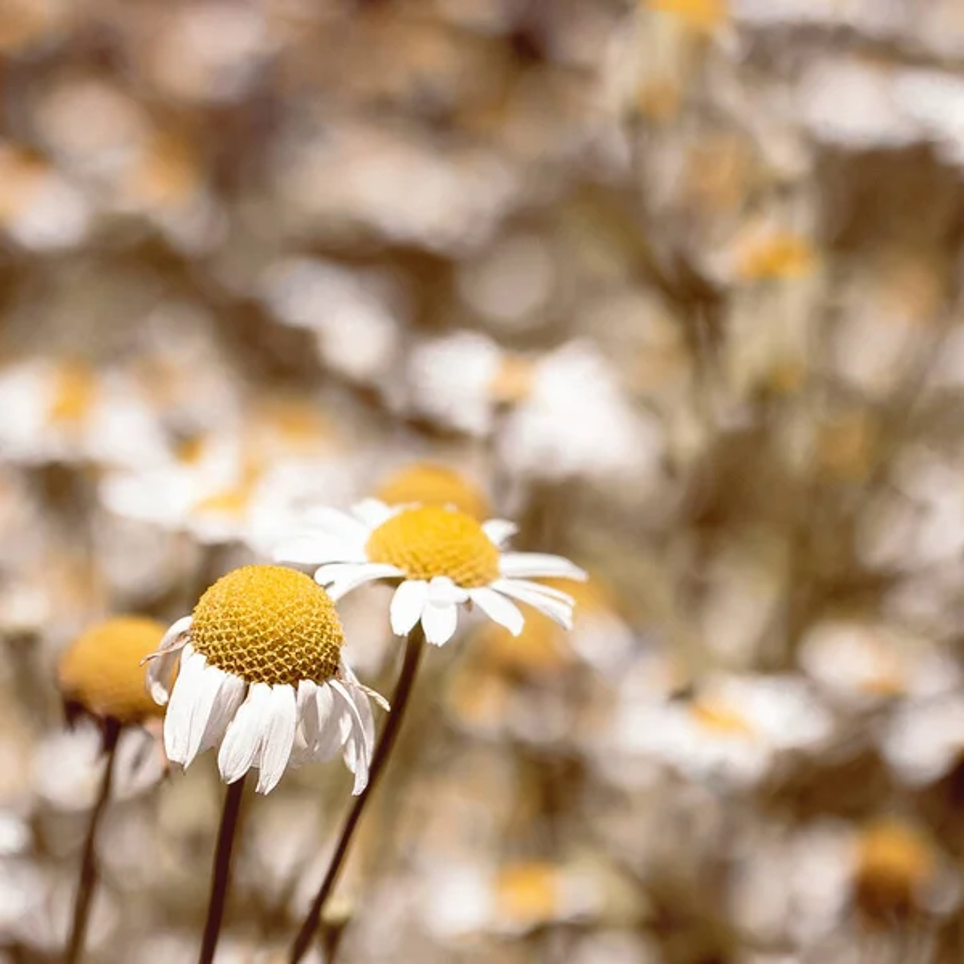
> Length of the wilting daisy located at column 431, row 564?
2.3 centimetres
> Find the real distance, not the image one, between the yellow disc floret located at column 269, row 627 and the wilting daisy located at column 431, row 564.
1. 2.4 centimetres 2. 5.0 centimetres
1. 2.4 centimetres
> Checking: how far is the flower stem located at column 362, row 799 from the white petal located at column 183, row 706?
1.4 centimetres
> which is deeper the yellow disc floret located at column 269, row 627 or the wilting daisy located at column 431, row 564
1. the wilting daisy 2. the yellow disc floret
1. the wilting daisy
